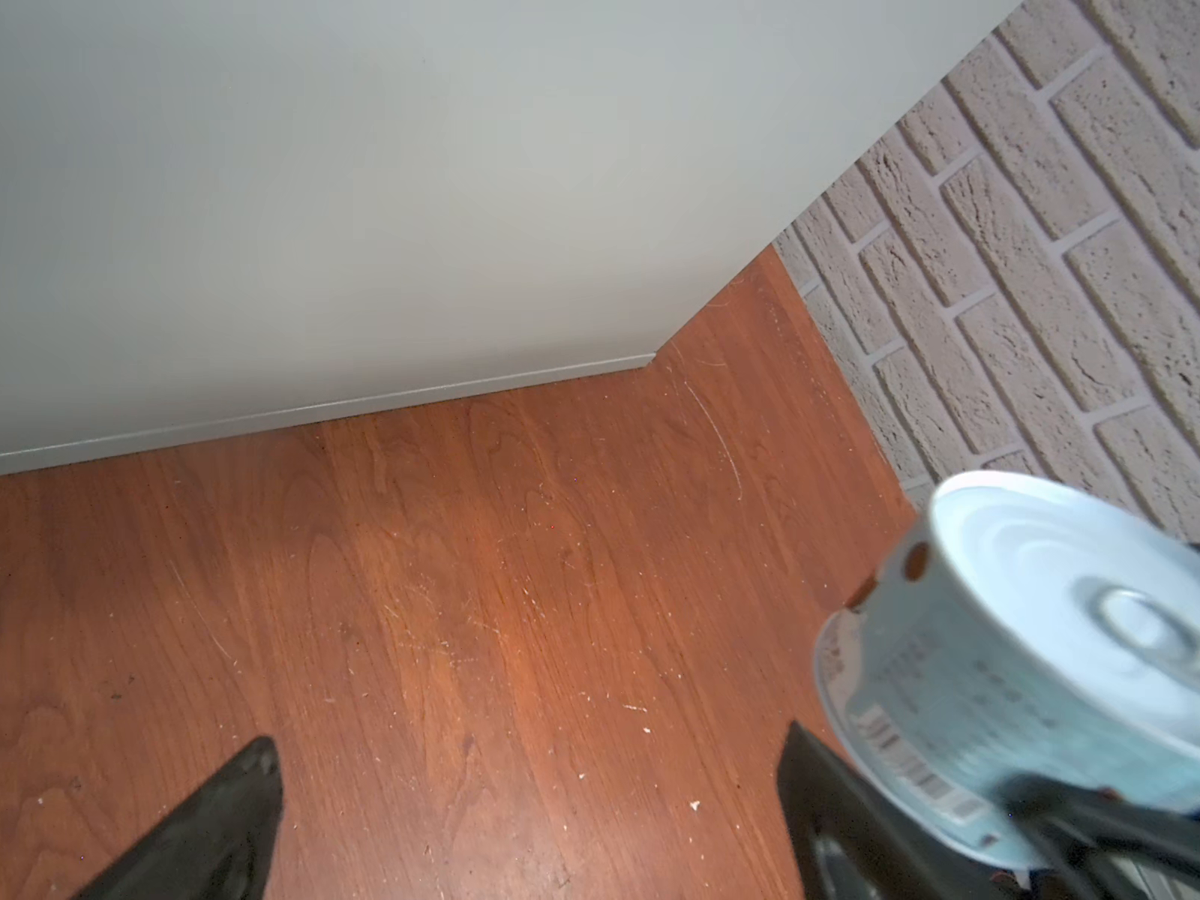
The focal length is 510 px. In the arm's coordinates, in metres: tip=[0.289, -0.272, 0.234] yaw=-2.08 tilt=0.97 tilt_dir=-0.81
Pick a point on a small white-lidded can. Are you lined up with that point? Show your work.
Small white-lidded can: at (1042, 642)
Where the gripper would land, going straight down: (369, 741)
Offset right in the image ~ 0.097 m
Offset up in the image ~ 0.019 m
Image right, in the arm's axes = (cos(yaw), sin(yaw)) = (cos(-2.08), sin(-2.08)) = (-0.487, -0.873)
Image up, in the arm's axes = (-sin(yaw), cos(yaw)) = (0.873, -0.487)
Move = offset right * image right + offset up * image up = 0.097 * (-0.487, -0.873) + 0.019 * (0.873, -0.487) = (-0.031, -0.094) m
Goal = tip + move = (0.289, -0.272) + (-0.031, -0.094) = (0.258, -0.366) m
Distance to move = sqrt((-0.031)**2 + (-0.094)**2) = 0.099 m
Lined up (within 0.02 m)? 0.099 >= 0.02, so no
